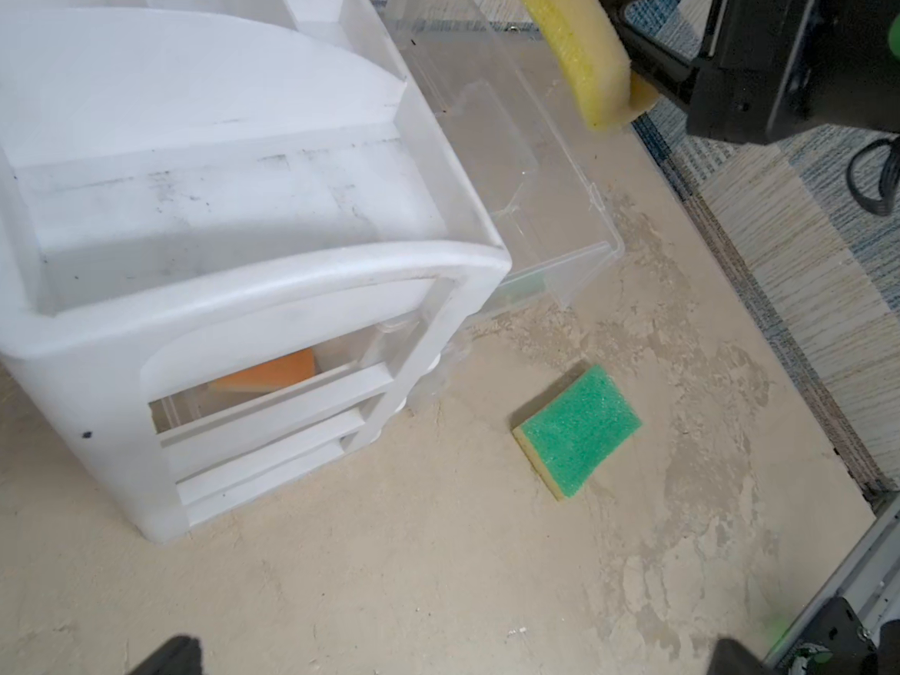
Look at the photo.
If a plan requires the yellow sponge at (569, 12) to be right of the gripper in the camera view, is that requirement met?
yes

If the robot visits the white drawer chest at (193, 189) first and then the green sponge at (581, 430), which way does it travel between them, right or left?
right

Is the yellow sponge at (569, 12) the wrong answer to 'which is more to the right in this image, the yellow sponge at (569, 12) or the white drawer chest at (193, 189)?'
no

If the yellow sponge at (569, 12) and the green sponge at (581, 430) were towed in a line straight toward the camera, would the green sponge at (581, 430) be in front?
no

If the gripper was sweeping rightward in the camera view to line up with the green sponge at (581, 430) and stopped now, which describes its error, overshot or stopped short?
stopped short

